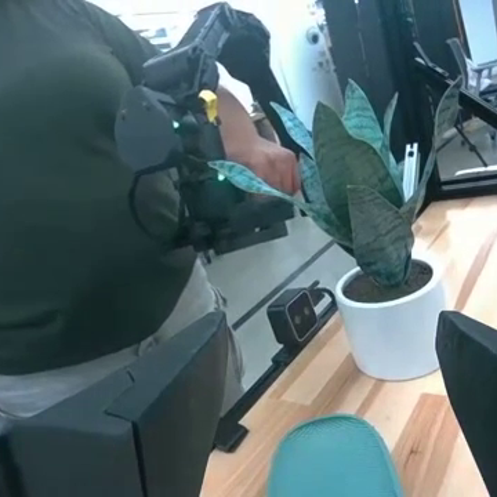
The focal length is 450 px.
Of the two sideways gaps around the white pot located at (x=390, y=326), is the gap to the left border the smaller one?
no

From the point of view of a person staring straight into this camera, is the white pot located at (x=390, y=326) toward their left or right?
left

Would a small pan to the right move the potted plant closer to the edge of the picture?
no

